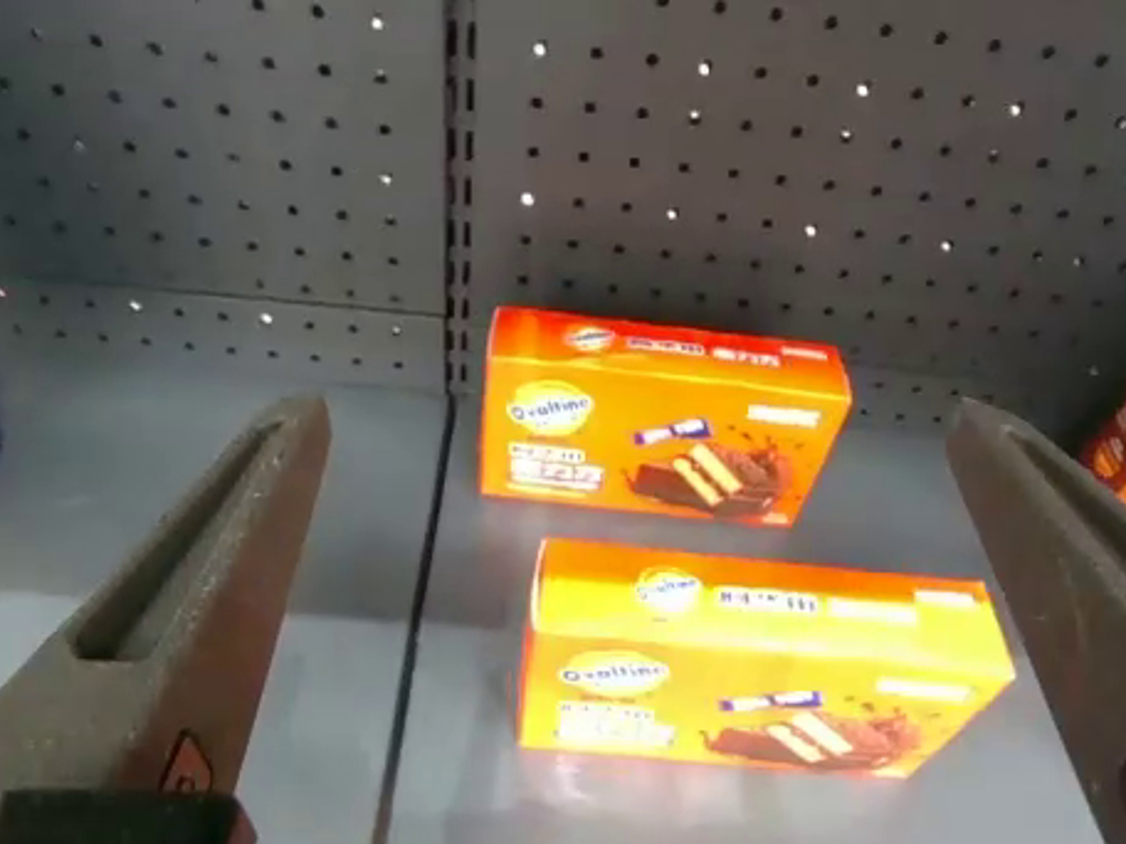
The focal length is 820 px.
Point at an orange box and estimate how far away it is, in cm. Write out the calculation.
Pixel: (707, 657)
Endpoints: (527, 641), (1006, 684)
Size in pixels = sqrt((1006 - 527)^2 + (684 - 641)^2) = 481 px
True size ≈ 17.6 cm
Distance from the camera = focal length * true size / size in pixels = 820 * 17.6 / 481 = 30.0 cm
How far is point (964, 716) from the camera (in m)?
0.313
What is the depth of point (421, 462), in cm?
46.4
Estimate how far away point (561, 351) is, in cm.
38.9
